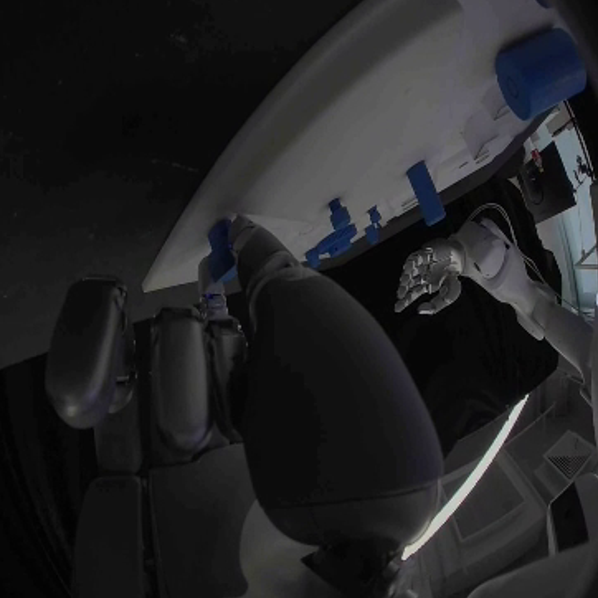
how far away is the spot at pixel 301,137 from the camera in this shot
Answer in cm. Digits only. 7.5
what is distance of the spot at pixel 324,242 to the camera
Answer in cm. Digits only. 29.4
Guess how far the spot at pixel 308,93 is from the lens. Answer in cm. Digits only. 6.7
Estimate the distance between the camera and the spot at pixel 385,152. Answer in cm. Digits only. 11.3
